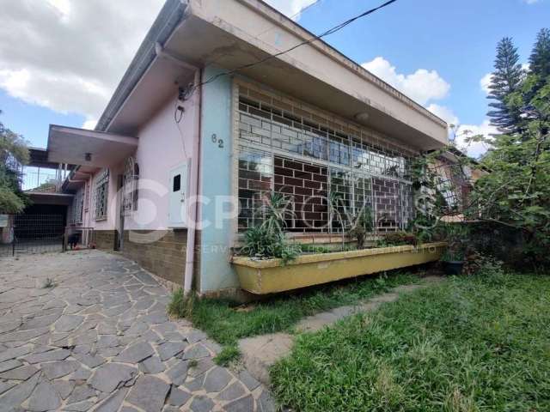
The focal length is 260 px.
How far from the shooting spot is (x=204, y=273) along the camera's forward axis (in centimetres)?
349

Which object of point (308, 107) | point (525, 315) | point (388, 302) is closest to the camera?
point (525, 315)

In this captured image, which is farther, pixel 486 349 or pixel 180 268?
pixel 180 268

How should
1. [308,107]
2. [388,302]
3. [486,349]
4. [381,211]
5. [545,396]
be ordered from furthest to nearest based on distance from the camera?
[381,211] → [308,107] → [388,302] → [486,349] → [545,396]

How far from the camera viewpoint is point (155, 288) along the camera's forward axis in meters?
4.17

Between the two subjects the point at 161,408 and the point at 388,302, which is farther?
the point at 388,302

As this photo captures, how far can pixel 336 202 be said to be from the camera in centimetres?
545

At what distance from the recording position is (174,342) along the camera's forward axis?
2727 millimetres

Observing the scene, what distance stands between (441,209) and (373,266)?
3092 millimetres

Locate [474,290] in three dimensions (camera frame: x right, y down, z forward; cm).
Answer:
(308, 131, 407)

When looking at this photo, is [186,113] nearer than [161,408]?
No

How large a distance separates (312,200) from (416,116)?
405cm

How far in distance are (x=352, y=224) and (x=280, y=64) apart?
3.42m

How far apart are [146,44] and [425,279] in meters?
6.73

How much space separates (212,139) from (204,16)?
1419 millimetres

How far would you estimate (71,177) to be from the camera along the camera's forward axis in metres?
11.5

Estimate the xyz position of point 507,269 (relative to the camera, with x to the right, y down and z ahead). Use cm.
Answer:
(500, 136, 568)

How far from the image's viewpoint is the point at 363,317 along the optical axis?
2.86 m

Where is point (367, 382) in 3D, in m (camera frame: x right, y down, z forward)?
(0.65, 1.24, 1.85)

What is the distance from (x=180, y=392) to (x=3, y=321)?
99.3 inches

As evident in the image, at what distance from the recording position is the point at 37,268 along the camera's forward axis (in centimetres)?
533

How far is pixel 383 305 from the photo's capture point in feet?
11.7

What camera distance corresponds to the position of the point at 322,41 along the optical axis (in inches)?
179
